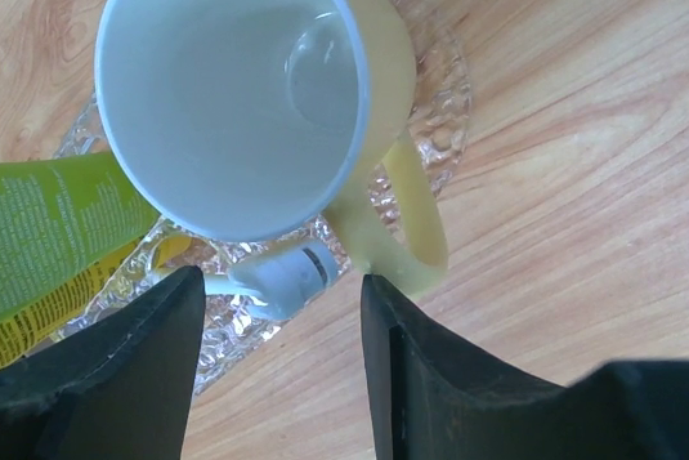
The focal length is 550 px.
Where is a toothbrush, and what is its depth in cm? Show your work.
Location: (283, 273)
Edges: (262, 254), (289, 319)
Apparent size = sqrt((289 - 262)^2 + (319 - 254)^2) = 70 px
Physical size ≈ 1.8 cm
Depth = focal length * physical size / apparent size = 550 * 1.8 / 70 = 14.1 cm
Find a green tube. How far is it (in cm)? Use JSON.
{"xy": [0, 236], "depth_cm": 15.0}
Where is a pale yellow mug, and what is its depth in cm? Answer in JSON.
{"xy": [231, 76], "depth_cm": 20.3}
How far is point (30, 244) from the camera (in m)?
0.157
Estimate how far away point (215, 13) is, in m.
0.176
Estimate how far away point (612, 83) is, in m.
0.199
